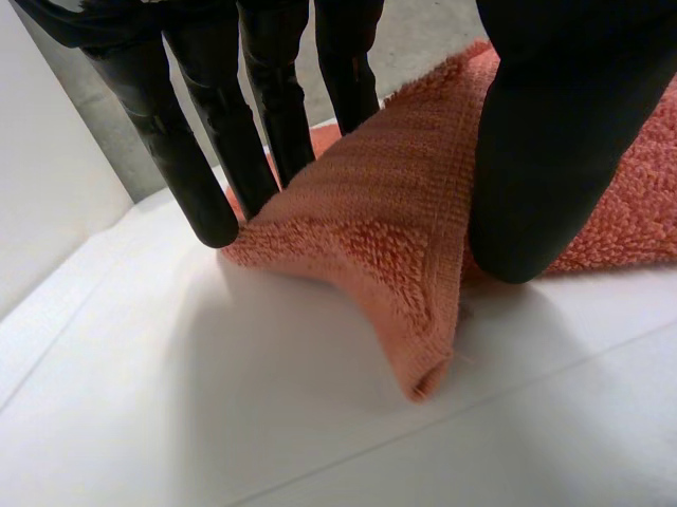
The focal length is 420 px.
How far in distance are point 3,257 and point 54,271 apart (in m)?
0.042

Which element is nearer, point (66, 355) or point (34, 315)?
point (66, 355)

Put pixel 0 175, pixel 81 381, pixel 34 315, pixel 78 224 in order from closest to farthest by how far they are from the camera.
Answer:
pixel 81 381
pixel 34 315
pixel 0 175
pixel 78 224

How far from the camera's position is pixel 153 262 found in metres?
0.269

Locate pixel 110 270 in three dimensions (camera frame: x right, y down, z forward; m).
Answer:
(-0.159, 0.010, 0.287)

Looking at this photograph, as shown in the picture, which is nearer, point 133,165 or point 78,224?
point 78,224

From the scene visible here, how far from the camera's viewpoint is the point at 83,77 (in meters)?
0.516

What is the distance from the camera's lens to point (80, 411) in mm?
147

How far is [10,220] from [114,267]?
0.372 feet

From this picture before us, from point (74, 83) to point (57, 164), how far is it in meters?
0.162

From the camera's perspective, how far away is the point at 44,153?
40.7cm

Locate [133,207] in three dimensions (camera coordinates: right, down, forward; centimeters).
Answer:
(-26.3, -6.3, 52.8)

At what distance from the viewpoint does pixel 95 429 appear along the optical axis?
135 millimetres

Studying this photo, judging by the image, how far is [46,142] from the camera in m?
0.418

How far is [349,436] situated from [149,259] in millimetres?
225

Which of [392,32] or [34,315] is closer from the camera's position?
[34,315]

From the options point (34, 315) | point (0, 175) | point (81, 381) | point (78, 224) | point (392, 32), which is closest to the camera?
point (81, 381)

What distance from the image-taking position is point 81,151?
1.583 feet

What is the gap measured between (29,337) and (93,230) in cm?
22.8

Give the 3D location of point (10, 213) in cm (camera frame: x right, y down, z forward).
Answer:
(-26.2, -3.5, 32.7)

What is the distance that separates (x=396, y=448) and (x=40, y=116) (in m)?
0.504

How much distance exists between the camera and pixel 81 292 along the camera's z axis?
269 millimetres

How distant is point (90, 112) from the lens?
53.2 cm
